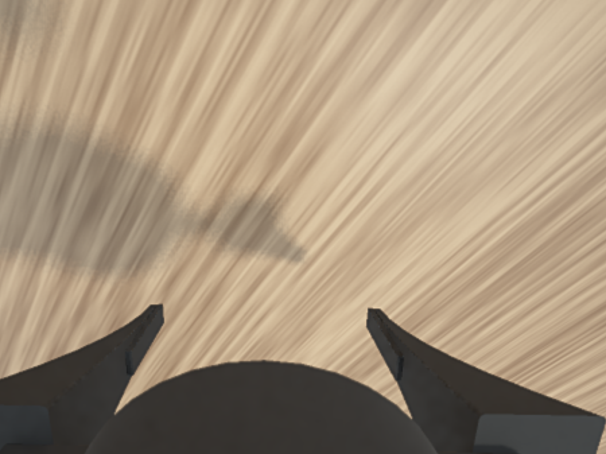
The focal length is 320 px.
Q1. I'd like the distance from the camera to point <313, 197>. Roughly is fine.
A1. 16 cm.

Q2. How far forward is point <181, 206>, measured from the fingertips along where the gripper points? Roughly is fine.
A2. 3 cm more.

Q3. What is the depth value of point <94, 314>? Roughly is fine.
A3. 19 cm from the camera.

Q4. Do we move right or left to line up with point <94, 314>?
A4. Confirmed: left.

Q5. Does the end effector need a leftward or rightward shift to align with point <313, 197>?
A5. Easy: right.

